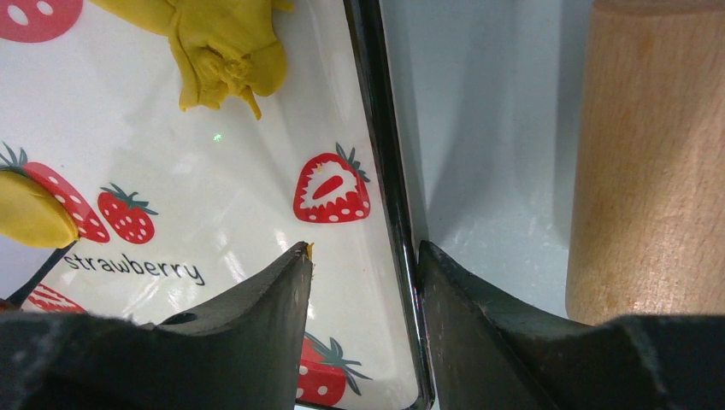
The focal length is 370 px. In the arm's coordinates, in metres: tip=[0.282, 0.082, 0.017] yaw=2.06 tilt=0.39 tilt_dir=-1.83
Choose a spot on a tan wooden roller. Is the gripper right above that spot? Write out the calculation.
Tan wooden roller: pixel (648, 224)
Where the gripper would land: (364, 248)
Gap right in the picture: about 0.071 m
Gap up in the picture: about 0.055 m
Picture right, in the arm's axes = (cos(yaw), sin(yaw)) = (cos(2.06), sin(2.06)) = (-0.470, 0.883)
Picture up, in the arm's axes = (-sin(yaw), cos(yaw)) = (-0.883, -0.470)
Move = gap right * picture right + gap up * picture up = 0.071 * (-0.470, 0.883) + 0.055 * (-0.883, -0.470) = (-0.082, 0.037) m
Target = tip + move = (0.282, 0.082) + (-0.082, 0.037) = (0.200, 0.119) m
Distance to move = sqrt((-0.082)^2 + 0.037^2) = 0.090 m
Lined up (within 0.02 m)? 0.090 >= 0.02, so no
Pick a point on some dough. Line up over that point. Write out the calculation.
Dough: pixel (227, 50)
Where the gripper would land: (364, 248)
Gap right in the picture: about -0.036 m
Gap up in the picture: about 0.077 m
Picture right, in the arm's axes = (cos(yaw), sin(yaw)) = (cos(2.06), sin(2.06)) = (-0.470, 0.883)
Picture up, in the arm's axes = (-sin(yaw), cos(yaw)) = (-0.883, -0.470)
Move = gap right * picture right + gap up * picture up = -0.036 * (-0.470, 0.883) + 0.077 * (-0.883, -0.470) = (-0.051, -0.068) m
Target = tip + move = (0.282, 0.082) + (-0.051, -0.068) = (0.231, 0.014) m
Distance to move = sqrt((-0.051)^2 + (-0.068)^2) = 0.085 m
Lined up already (within 0.02 m)? 0.085 >= 0.02, so no
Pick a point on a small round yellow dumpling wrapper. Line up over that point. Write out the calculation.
Small round yellow dumpling wrapper: pixel (36, 222)
Where the gripper would land: (364, 248)
Gap right in the picture: about -0.175 m
Gap up in the picture: about -0.017 m (measured parallel to the ground, though from here the point appears above the landing spot)
Picture right, in the arm's axes = (cos(yaw), sin(yaw)) = (cos(2.06), sin(2.06)) = (-0.470, 0.883)
Picture up, in the arm's axes = (-sin(yaw), cos(yaw)) = (-0.883, -0.470)
Move = gap right * picture right + gap up * picture up = -0.175 * (-0.470, 0.883) + (-0.017) * (-0.883, -0.470) = (0.097, -0.147) m
Target = tip + move = (0.282, 0.082) + (0.097, -0.147) = (0.379, -0.065) m
Distance to move = sqrt(0.097^2 + (-0.147)^2) = 0.176 m
Lined up already (within 0.02 m)? 0.176 >= 0.02, so no
